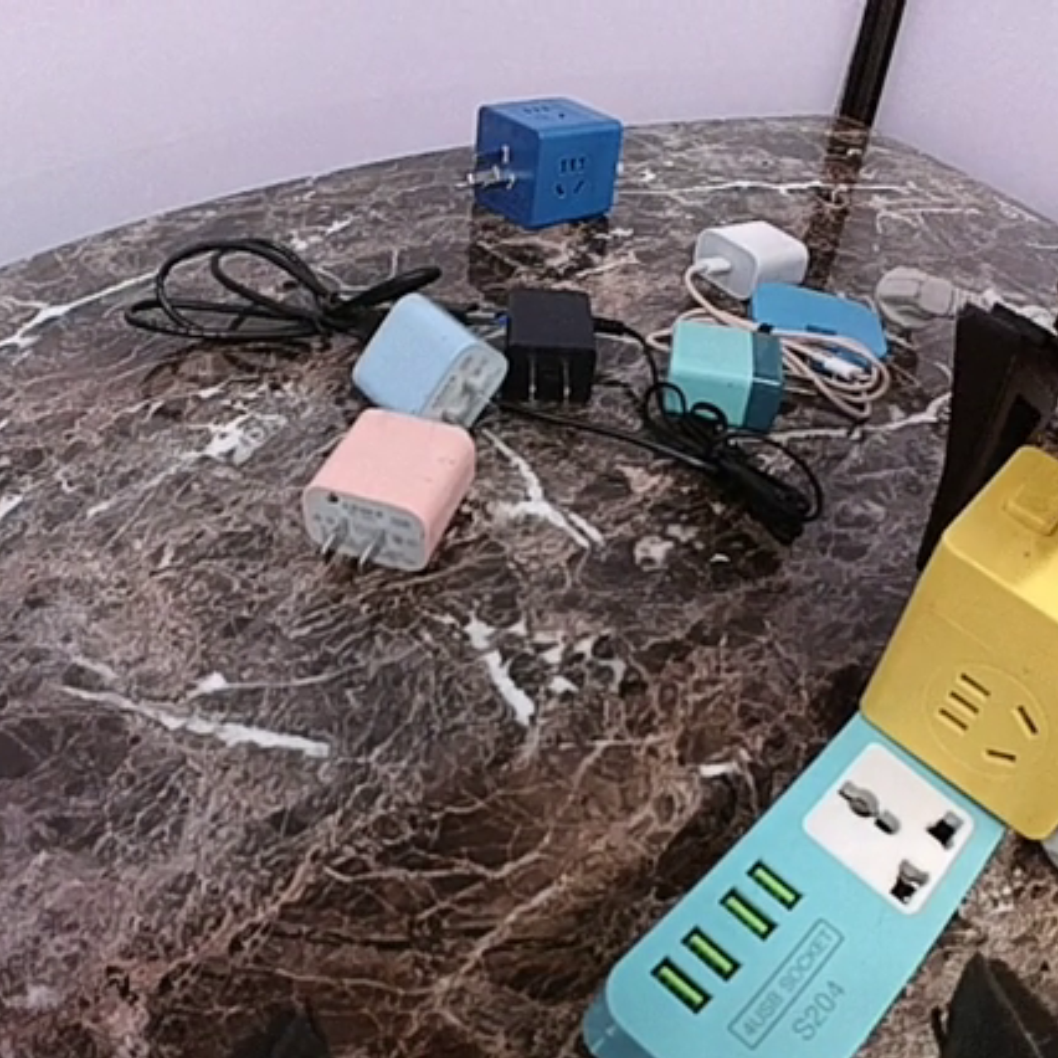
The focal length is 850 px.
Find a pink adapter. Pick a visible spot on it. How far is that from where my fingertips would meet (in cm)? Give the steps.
Where the fingertips would meet: at (594, 1051), depth ~ 9.2 cm
Pink adapter: at (381, 502), depth ~ 24.2 cm
Forward = object depth - fingertip depth = 24.2 - 9.2 = 15.0 cm
Right of the fingertips ~ -5.8 cm
Down from the fingertips ~ -8.2 cm
Distance = sqrt(forward**2 + right**2 + down**2) = sqrt(15.0**2 + (-5.8)**2 + (-8.2)**2) = 18.1 cm
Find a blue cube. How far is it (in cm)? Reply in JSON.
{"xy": [547, 150], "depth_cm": 40.5}
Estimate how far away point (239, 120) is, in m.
0.45
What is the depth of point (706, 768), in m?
0.23
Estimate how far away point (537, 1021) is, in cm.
17.5
